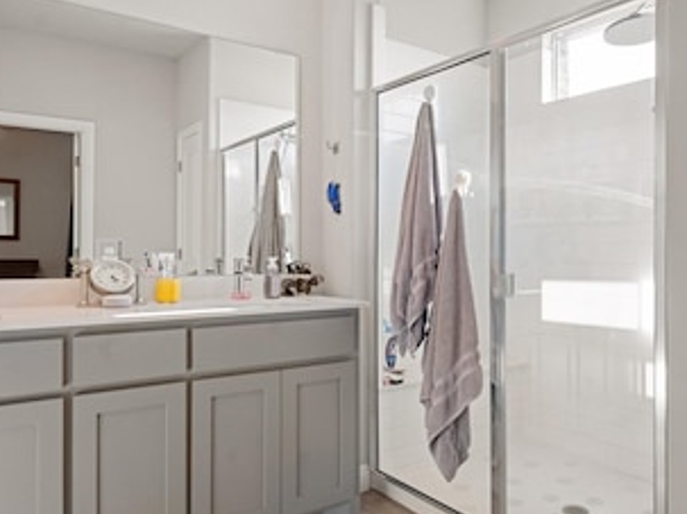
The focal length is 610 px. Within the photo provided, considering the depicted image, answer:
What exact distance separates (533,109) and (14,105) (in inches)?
80.0

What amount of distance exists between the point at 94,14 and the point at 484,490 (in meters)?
2.51

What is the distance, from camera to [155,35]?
8.91 ft

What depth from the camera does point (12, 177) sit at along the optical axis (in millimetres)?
2459

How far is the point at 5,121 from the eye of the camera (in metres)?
2.44

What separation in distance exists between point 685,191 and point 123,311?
1.87 metres

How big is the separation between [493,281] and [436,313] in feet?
0.84

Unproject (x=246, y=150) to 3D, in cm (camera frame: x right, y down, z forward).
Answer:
(-43, -50, 293)

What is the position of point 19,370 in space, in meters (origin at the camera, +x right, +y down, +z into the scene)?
(-0.94, 0.34, 1.93)

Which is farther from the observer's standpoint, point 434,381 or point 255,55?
point 255,55

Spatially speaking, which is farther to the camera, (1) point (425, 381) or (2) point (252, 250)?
(2) point (252, 250)

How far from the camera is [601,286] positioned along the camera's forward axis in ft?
8.80

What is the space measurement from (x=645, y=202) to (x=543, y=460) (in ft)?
4.24

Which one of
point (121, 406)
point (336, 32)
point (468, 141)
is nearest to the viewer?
point (121, 406)

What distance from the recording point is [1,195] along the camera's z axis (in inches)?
96.3

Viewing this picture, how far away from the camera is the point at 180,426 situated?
7.15ft

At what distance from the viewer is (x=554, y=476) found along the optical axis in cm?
273

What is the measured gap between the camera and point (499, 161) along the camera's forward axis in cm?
228

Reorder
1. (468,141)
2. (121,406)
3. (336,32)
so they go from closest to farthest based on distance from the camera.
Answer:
(121,406), (468,141), (336,32)

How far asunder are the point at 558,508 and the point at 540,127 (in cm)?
164

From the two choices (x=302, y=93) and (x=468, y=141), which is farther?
(x=302, y=93)

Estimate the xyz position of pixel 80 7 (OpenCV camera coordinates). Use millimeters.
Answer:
(-1009, -979, 2549)

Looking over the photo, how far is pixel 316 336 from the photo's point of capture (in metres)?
2.50
